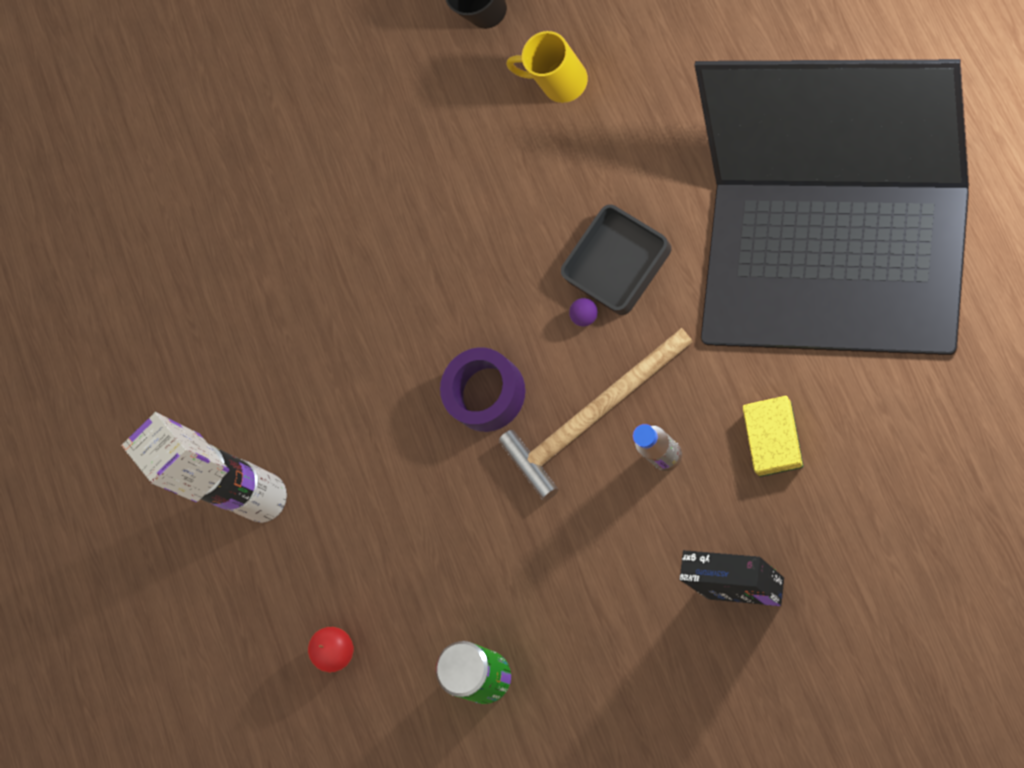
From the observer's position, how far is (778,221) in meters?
2.830

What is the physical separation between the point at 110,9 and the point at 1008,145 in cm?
145.5

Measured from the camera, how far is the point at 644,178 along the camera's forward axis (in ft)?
9.592

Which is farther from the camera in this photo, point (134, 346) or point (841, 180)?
point (134, 346)

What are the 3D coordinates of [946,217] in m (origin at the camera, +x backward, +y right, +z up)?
(-2.758, 0.591, 0.227)

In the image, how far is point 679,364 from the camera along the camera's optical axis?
9.309 feet

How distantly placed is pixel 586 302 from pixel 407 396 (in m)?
0.303

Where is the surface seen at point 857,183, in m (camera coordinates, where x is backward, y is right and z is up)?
(-2.804, 0.478, 0.277)

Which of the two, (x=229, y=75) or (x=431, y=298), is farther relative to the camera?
(x=229, y=75)

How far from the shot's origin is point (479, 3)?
3.074 metres

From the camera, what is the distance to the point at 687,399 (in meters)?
2.821

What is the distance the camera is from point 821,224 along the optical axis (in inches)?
110.62

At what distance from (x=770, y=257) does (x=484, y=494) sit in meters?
0.523

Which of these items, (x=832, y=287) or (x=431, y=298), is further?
(x=431, y=298)

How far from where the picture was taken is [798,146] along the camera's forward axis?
278.1 cm

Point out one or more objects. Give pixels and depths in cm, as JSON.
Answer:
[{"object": "hammer", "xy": [586, 417], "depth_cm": 283.4}, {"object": "tray", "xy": [616, 259], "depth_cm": 290.3}]

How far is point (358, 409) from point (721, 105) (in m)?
0.692

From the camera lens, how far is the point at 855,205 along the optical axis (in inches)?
110.29
